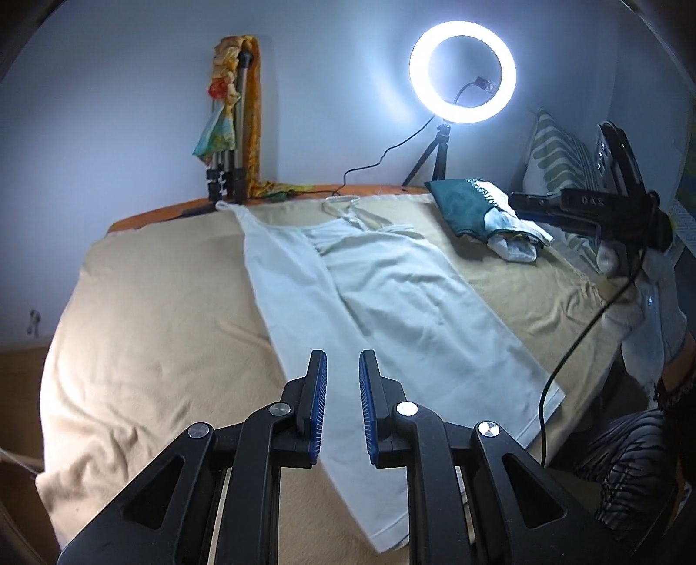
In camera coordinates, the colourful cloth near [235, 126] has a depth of 38 centimeters.
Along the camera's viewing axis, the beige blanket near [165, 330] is 25 centimeters out.
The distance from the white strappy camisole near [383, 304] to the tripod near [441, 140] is 49 centimeters.
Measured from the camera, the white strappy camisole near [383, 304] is 31 centimeters away.
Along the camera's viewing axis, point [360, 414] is 21 centimeters out.
